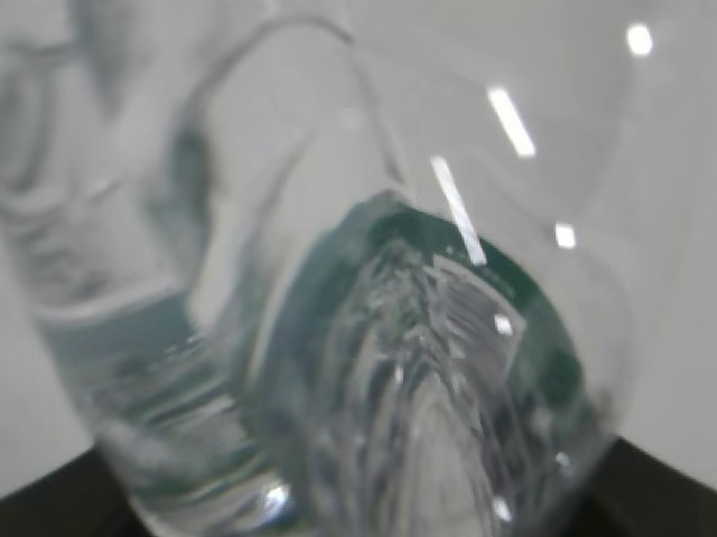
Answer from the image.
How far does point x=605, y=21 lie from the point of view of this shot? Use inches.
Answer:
13.6
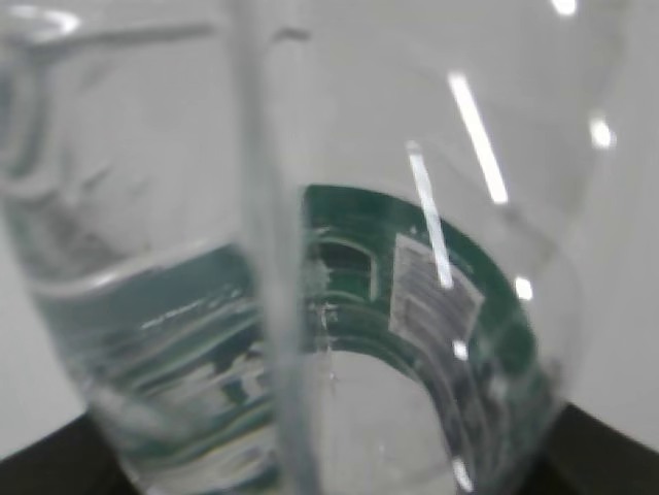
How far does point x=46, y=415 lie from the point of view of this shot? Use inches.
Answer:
12.9
